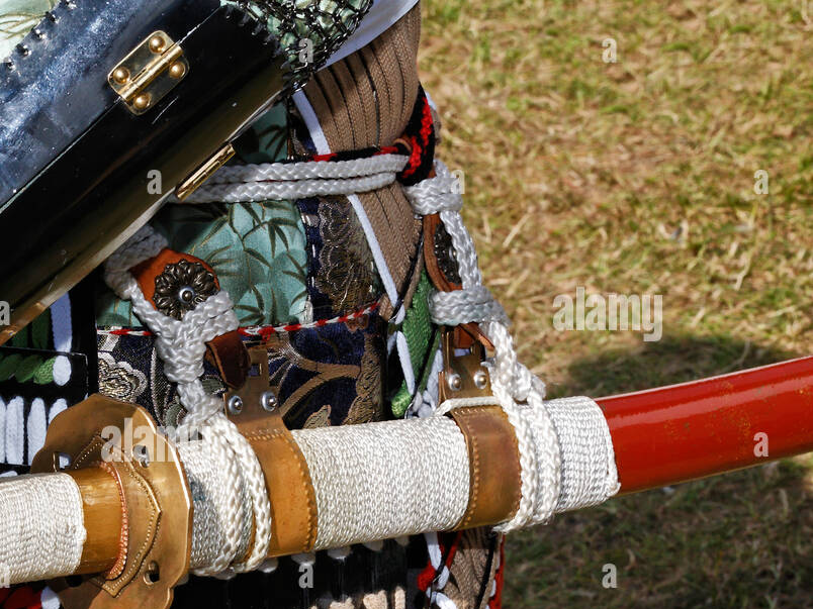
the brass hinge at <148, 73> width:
1.9 cm
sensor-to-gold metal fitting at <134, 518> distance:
84.3 cm
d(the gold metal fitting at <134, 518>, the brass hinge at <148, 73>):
16.5 cm
